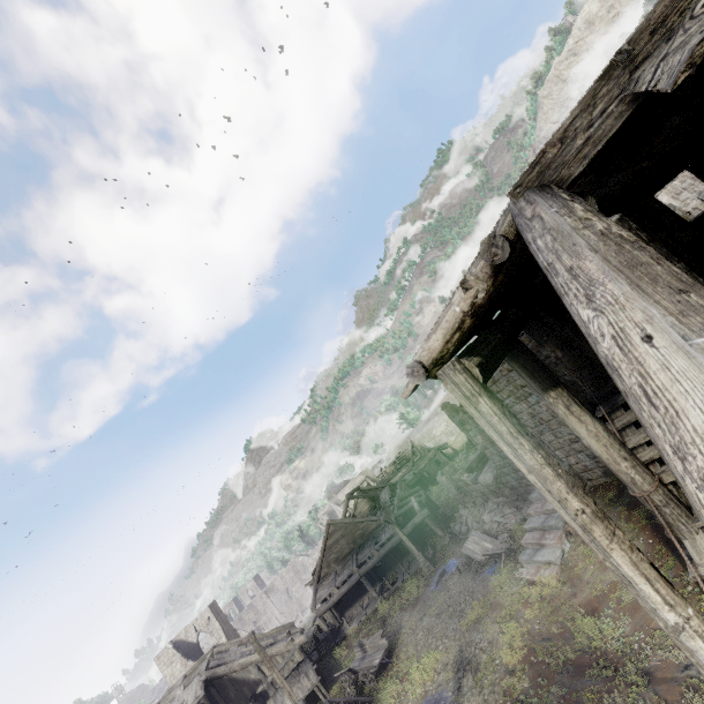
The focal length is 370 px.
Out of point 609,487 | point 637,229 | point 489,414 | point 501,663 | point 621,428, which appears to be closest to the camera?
point 637,229

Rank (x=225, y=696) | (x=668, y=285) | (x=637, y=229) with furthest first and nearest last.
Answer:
(x=225, y=696) > (x=637, y=229) > (x=668, y=285)

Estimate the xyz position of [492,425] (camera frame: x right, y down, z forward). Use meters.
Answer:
(1.77, 0.92, 4.69)

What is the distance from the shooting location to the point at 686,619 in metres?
4.05

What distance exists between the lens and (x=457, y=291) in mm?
4566

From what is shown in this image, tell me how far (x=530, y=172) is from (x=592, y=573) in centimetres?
1661

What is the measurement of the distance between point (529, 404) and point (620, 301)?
17.9 metres

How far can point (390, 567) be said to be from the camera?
29903 mm

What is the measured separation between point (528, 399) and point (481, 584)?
983 centimetres

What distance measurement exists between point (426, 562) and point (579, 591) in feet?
41.6

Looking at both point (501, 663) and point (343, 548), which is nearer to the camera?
point (501, 663)

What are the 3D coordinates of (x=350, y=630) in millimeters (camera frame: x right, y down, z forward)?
(-87, 20355, 27234)

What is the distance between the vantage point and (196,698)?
2065 centimetres

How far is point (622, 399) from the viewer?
7.23 metres

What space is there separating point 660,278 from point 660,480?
19.5 ft

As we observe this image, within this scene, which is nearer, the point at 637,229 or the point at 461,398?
the point at 637,229

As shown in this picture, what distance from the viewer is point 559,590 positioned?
588 inches

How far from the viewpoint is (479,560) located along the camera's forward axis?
67.3ft

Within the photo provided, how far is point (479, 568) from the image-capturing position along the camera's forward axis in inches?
806

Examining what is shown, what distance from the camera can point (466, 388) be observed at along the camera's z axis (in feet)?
15.6

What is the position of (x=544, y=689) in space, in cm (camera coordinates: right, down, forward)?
(591, 1033, 1151)

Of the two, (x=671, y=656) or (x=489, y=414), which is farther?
(x=671, y=656)

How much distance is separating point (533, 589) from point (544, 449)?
15.0 metres
